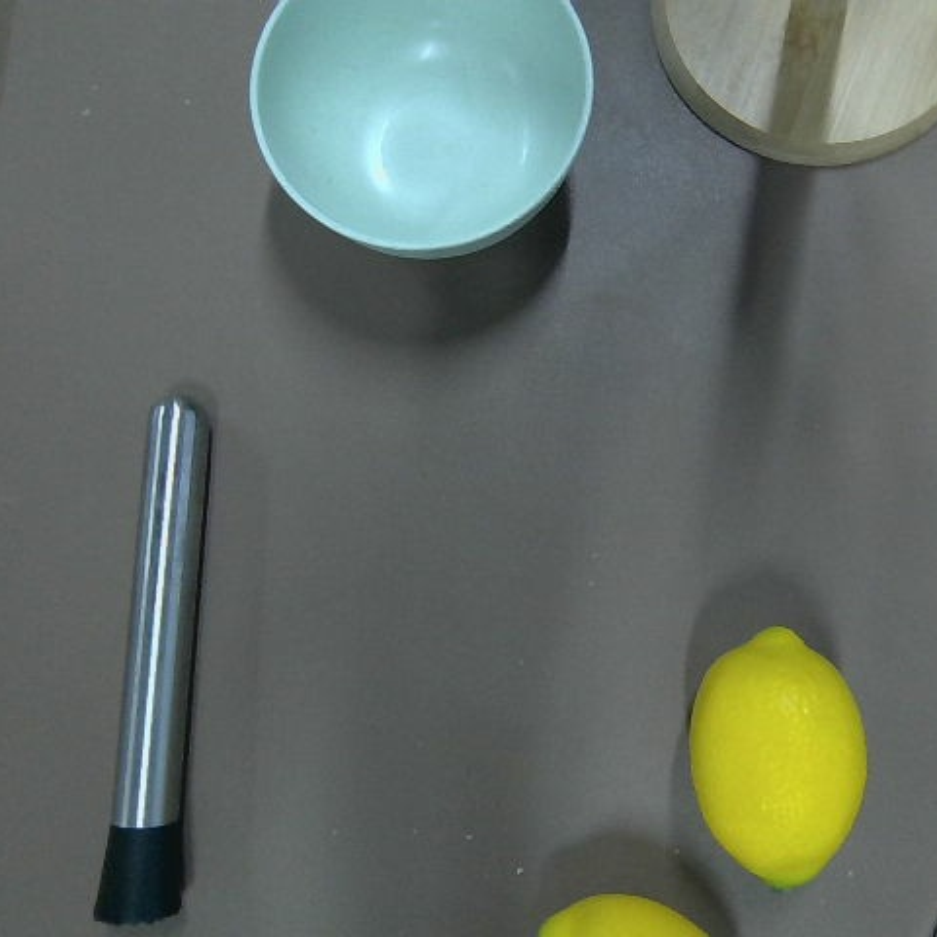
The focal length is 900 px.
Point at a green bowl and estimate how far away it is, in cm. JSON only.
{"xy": [422, 125], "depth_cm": 40.2}
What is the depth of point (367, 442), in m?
0.39
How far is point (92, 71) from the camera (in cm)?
41.4
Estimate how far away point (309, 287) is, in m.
0.40
